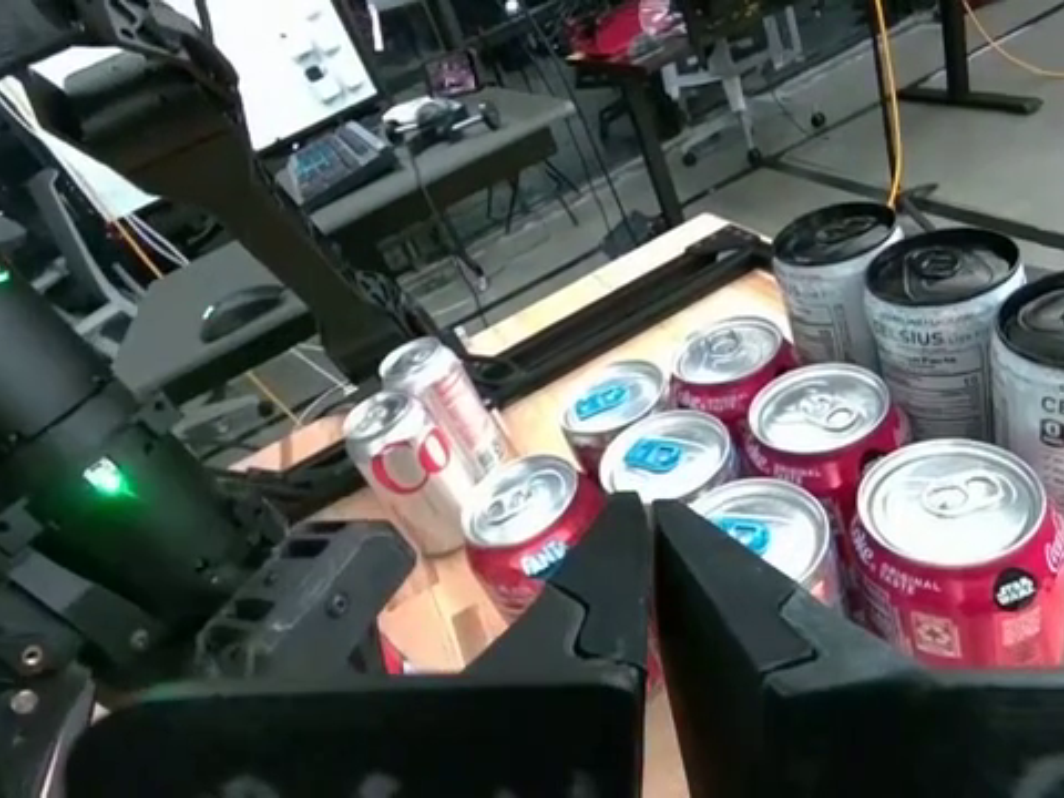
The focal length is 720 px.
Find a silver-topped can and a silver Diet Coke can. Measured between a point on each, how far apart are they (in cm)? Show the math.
Silver-topped can: pixel (621, 395), depth ≈ 32.4 cm
Silver Diet Coke can: pixel (420, 369), depth ≈ 55.2 cm
Difference in the image plane ≈ 14.8 cm
Depth difference = 55.2 - 32.4 = 22.8 cm
Distance = sqrt(difference in the image plane^2 + depth difference^2) = sqrt(14.8^2 + 22.8^2) = 27.2 cm
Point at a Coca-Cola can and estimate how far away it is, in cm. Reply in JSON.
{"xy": [958, 533], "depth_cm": 21.7}
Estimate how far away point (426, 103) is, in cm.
129.6
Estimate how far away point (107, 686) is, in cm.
20.5
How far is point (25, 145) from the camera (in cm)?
281.7
